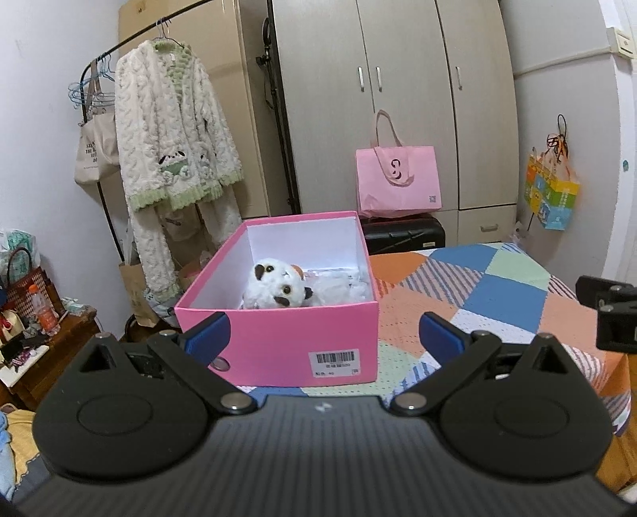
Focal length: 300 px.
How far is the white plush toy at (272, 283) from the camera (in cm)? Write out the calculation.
Real size ≈ 6.6 cm
Edges: (247, 283), (303, 283)
Size in the image = 303 − 247 = 56 px
Distance = focal length × real size / size in the image = 300 × 6.6 / 56 = 35.4 cm
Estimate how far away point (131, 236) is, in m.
1.24
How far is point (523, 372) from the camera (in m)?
0.06
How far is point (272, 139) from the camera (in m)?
1.38
